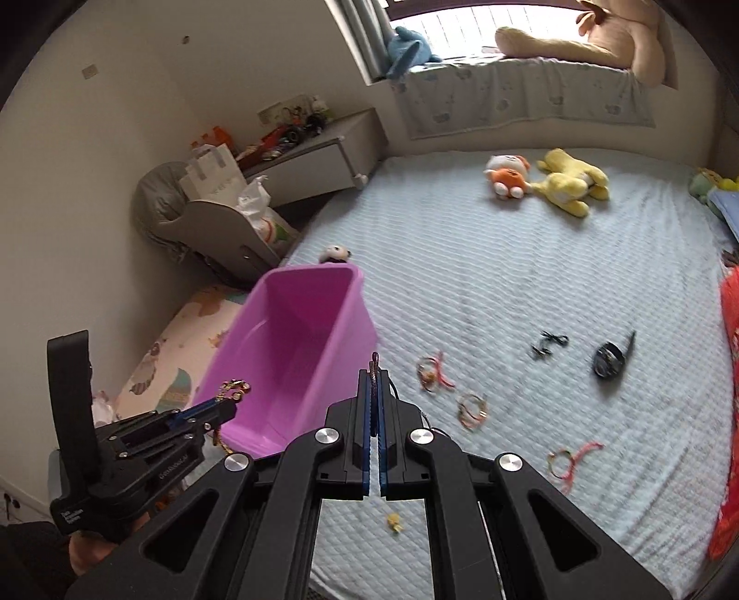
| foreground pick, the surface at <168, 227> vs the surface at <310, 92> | The surface at <168, 227> |
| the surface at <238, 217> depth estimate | 31.4 inches |
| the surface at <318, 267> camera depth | 20.9 inches |
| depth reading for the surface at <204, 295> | 40.0 inches |
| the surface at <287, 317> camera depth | 25.3 inches |
